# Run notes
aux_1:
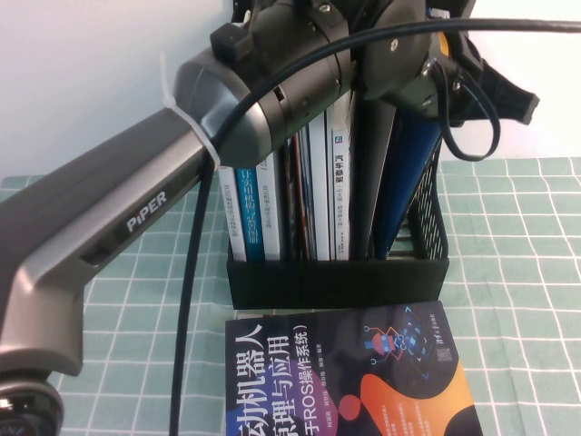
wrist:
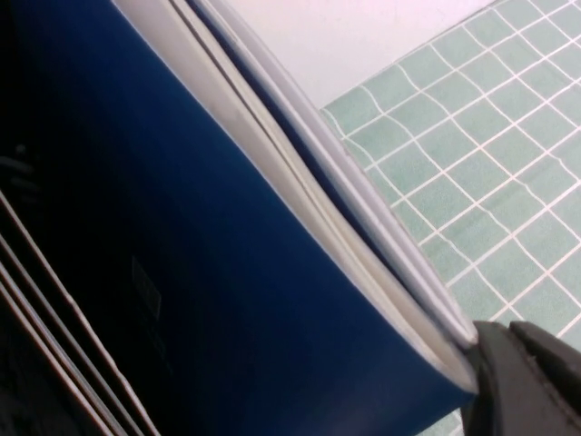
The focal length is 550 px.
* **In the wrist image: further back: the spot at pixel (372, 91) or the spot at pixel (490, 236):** spot at pixel (372, 91)
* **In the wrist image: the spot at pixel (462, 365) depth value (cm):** 10.5
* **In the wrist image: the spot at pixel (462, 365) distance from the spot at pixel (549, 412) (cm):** 2.5
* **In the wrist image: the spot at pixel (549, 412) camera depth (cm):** 8.0
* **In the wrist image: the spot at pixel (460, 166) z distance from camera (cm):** 55.8
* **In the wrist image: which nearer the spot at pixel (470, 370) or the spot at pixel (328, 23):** spot at pixel (470, 370)
